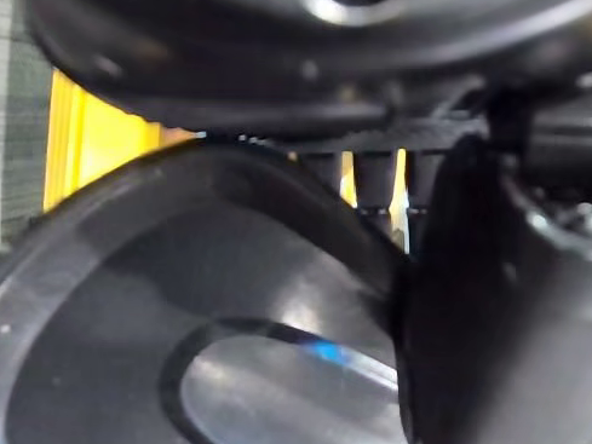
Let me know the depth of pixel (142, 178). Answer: approx. 8.0 centimeters
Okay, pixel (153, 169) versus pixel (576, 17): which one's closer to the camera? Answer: pixel (576, 17)
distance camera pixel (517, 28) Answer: approx. 3.9 centimeters
